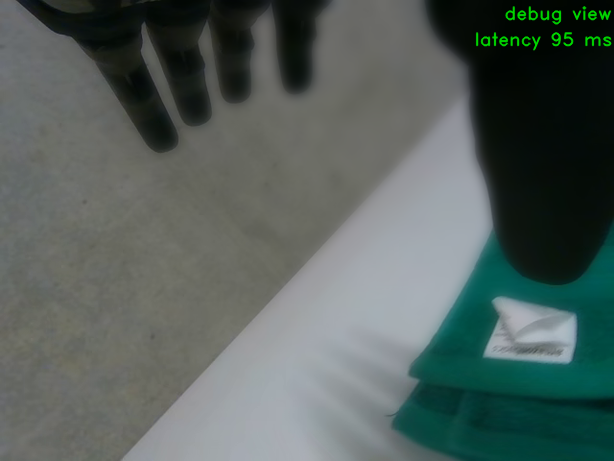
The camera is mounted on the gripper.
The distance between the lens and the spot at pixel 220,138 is six hundred thirty-eight millimetres.
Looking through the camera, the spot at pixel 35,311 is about five hundred thirty-eight millimetres away.
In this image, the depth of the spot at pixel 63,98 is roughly five hundred fifty millimetres.
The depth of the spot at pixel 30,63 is five hundred thirty-four millimetres.
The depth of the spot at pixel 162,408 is six hundred four millimetres.
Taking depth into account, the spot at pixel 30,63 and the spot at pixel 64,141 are one hundred fifteen millimetres apart.
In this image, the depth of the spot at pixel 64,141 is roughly five hundred fifty-one millimetres.
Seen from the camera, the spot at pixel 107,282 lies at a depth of five hundred seventy-four millimetres.
